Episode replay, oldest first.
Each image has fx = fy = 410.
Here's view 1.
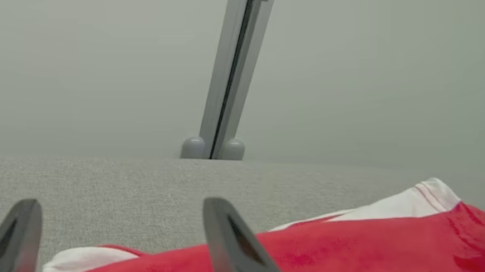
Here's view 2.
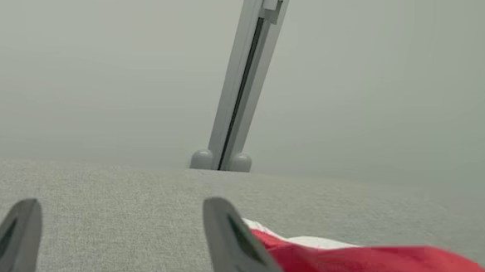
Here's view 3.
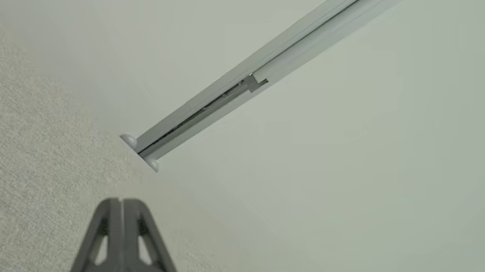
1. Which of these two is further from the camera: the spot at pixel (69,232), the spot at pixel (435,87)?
the spot at pixel (435,87)
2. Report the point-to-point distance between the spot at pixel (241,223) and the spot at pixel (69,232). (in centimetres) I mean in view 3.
around 72.2 centimetres
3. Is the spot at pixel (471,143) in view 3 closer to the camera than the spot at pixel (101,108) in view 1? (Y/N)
N
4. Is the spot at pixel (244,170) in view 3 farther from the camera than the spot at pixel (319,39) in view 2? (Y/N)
Y
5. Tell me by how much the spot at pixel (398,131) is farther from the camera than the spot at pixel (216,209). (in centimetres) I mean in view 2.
around 76.9 centimetres
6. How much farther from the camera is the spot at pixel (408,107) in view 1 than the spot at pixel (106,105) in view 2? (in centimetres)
16.3 centimetres
